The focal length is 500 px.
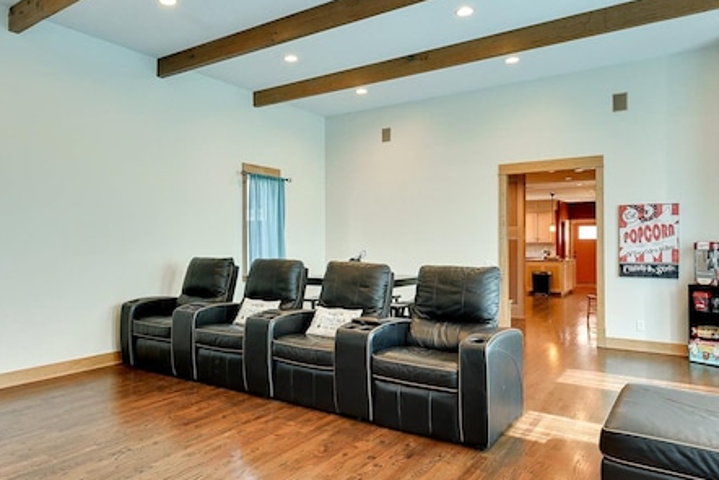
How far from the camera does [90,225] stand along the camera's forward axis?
487cm

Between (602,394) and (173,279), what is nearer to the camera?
(602,394)

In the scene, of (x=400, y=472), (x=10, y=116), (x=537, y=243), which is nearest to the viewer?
(x=400, y=472)

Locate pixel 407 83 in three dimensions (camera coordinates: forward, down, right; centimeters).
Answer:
(683, -203, 59)

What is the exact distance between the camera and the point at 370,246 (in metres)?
8.00

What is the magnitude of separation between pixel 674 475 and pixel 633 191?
4800 millimetres

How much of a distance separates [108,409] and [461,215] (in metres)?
5.20

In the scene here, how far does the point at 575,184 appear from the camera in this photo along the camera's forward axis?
12.1 meters

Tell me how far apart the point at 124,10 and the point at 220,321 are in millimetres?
2970

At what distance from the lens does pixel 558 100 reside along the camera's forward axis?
22.1ft

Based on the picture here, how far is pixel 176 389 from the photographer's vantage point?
421cm

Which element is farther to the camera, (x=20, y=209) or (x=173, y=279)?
(x=173, y=279)

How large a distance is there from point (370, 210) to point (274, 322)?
4.25 meters

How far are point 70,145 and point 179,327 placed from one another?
2.11 m

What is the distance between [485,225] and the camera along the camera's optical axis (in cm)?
709

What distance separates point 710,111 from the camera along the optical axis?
5.92 m

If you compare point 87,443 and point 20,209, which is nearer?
point 87,443

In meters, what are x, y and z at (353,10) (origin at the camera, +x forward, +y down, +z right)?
(4.45, -1.96, -0.07)

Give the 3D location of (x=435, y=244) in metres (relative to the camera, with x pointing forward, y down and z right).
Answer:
(7.47, 0.08, 1.06)

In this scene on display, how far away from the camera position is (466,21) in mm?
5069

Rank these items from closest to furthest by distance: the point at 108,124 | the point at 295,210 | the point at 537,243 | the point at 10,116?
the point at 10,116, the point at 108,124, the point at 295,210, the point at 537,243

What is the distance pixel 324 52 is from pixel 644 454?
15.9ft

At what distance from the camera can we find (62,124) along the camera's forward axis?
4663 millimetres
